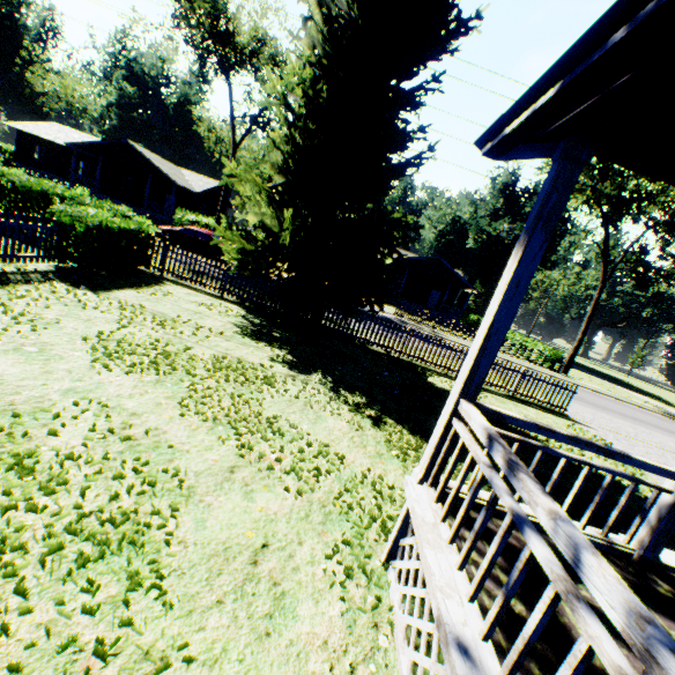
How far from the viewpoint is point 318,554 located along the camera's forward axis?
12.6 ft

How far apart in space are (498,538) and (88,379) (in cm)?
587

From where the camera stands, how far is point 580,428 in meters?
13.9

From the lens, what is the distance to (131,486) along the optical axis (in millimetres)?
3760

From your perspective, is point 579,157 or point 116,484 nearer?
point 579,157

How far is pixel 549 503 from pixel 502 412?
5.54ft

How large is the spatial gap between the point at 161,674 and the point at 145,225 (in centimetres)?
1427

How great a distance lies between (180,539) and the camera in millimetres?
3454

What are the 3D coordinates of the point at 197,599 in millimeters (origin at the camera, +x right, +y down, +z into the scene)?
(-1146, 2142, 2958)

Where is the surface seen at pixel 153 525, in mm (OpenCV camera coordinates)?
(-1745, 1784, 3456)

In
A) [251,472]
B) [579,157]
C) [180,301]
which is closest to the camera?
[579,157]

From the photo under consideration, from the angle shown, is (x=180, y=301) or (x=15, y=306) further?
(x=180, y=301)

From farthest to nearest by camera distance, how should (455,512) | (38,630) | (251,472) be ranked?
(251,472) → (455,512) → (38,630)

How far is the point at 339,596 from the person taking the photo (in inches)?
134

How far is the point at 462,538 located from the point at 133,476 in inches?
136

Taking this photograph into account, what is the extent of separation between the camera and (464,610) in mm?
2347

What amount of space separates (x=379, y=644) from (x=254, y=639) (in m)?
1.09

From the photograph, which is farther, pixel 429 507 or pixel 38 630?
pixel 429 507

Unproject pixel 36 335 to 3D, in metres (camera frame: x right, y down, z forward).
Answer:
(-5.20, -0.02, 6.43)

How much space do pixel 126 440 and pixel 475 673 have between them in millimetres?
4282

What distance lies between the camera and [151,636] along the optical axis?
2597 mm

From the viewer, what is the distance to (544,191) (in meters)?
3.25

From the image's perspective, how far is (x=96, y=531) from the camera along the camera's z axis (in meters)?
3.21
